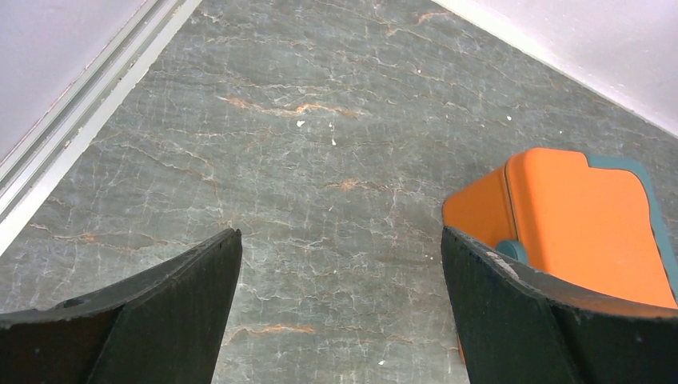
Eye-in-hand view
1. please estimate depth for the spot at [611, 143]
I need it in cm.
57.6 centimetres
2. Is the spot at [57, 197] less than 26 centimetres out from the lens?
no
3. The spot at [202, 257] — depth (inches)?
4.3 inches
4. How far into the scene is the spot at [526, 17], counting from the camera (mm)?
566 millimetres
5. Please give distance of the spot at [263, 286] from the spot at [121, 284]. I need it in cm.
28.1 centimetres
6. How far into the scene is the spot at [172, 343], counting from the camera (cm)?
8.8 centimetres
